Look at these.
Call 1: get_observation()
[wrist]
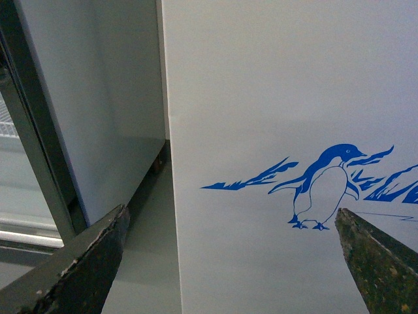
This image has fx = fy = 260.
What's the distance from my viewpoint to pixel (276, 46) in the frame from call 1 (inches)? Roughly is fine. 8
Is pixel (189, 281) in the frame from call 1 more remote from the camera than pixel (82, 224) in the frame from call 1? nope
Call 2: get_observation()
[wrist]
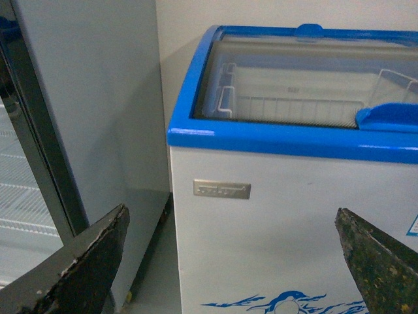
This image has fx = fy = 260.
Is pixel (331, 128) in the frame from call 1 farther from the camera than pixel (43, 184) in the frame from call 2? nope
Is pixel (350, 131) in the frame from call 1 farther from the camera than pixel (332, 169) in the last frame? nope
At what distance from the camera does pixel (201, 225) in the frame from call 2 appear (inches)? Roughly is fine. 14
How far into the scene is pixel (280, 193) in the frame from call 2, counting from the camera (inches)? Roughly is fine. 13
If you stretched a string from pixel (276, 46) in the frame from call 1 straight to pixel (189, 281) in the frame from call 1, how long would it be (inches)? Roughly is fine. 14
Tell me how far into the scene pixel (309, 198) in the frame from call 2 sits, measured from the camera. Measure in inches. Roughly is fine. 13
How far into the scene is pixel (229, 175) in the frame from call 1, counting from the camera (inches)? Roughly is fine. 11
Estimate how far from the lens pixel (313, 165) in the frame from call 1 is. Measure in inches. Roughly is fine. 11
